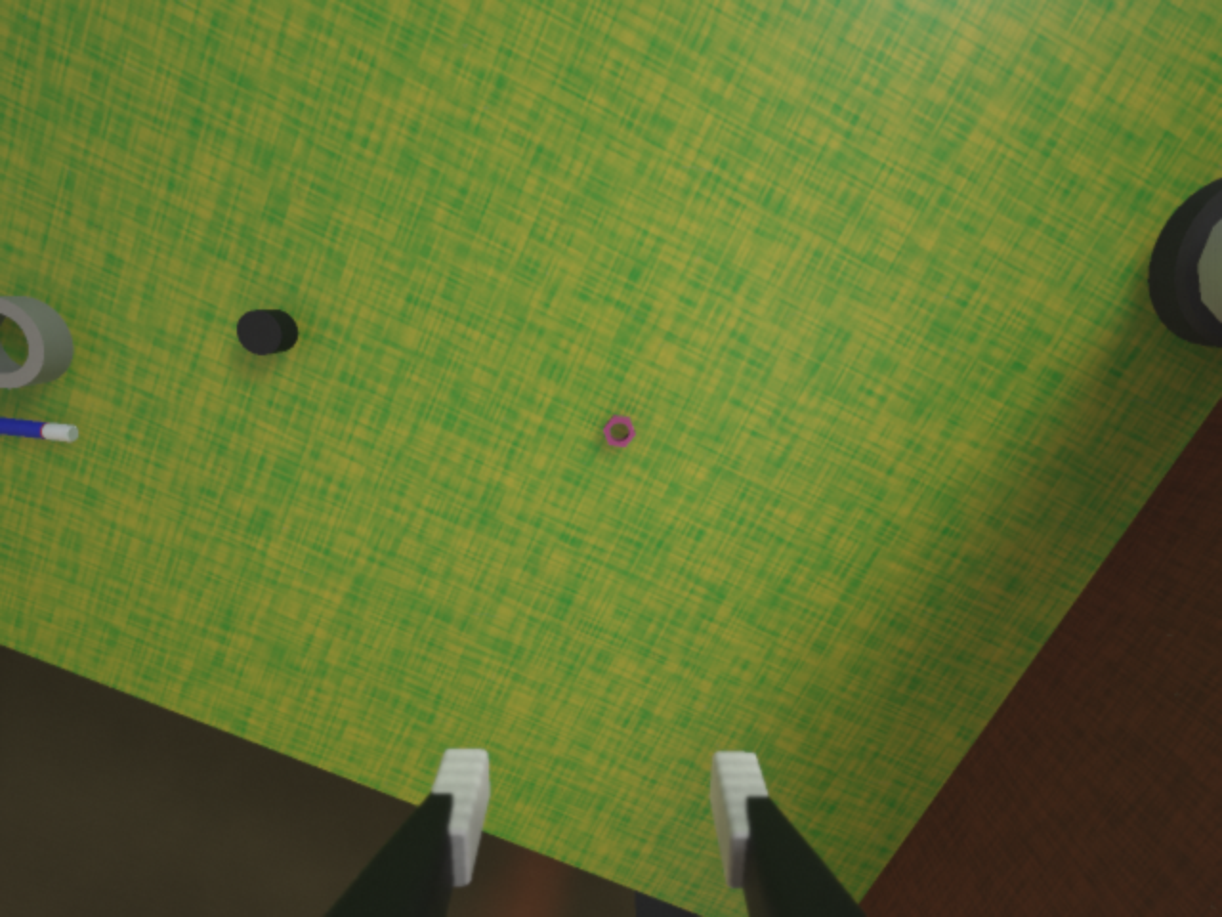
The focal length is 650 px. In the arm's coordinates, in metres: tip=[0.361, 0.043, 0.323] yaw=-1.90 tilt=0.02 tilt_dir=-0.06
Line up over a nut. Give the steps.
Nut: at (623, 440)
Where the gripper would land: (608, 442)
Offset right in the picture: about 0.009 m
Offset up in the picture: about 0.002 m
Picture right, in the arm's axes = (cos(yaw), sin(yaw)) = (cos(-1.90), sin(-1.90)) = (-0.323, -0.946)
Picture up, in the arm's axes = (-sin(yaw), cos(yaw)) = (0.946, -0.323)
Move = offset right * picture right + offset up * picture up = 0.009 * (-0.323, -0.946) + 0.002 * (0.946, -0.323) = (-0.001, -0.009) m
New position = tip + move = (0.361, 0.043) + (-0.001, -0.009) = (0.360, 0.034) m
Length of the move = sqrt((-0.001)^2 + (-0.009)^2) = 0.009 m
Lined up before moving (within 0.02 m)? 0.009 < 0.02, so yes
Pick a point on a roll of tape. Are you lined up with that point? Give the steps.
Roll of tape: at (42, 342)
Where the gripper would land: (608, 442)
Offset right in the picture: about -0.297 m
Offset up in the picture: about 0.052 m
Picture right, in the arm's axes = (cos(yaw), sin(yaw)) = (cos(-1.90), sin(-1.90)) = (-0.323, -0.946)
Picture up, in the arm's axes = (-sin(yaw), cos(yaw)) = (0.946, -0.323)
Move = offset right * picture right + offset up * picture up = -0.297 * (-0.323, -0.946) + 0.052 * (0.946, -0.323) = (0.145, 0.264) m
New position = tip + move = (0.361, 0.043) + (0.145, 0.264) = (0.506, 0.307) m
Length of the move = sqrt(0.145^2 + 0.264^2) = 0.301 m
Lined up (within 0.02 m)? 0.301 >= 0.02, so no
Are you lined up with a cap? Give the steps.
Cap: at (266, 331)
Where the gripper would land: (608, 442)
Offset right in the picture: about -0.179 m
Offset up in the picture: about 0.059 m
Picture right, in the arm's axes = (cos(yaw), sin(yaw)) = (cos(-1.90), sin(-1.90)) = (-0.323, -0.946)
Picture up, in the arm's axes = (-sin(yaw), cos(yaw)) = (0.946, -0.323)
Move = offset right * picture right + offset up * picture up = -0.179 * (-0.323, -0.946) + 0.059 * (0.946, -0.323) = (0.114, 0.150) m
New position = tip + move = (0.361, 0.043) + (0.114, 0.150) = (0.475, 0.193) m
Length of the move = sqrt(0.114^2 + 0.150^2) = 0.188 m
Lined up (within 0.02 m)? 0.188 >= 0.02, so no
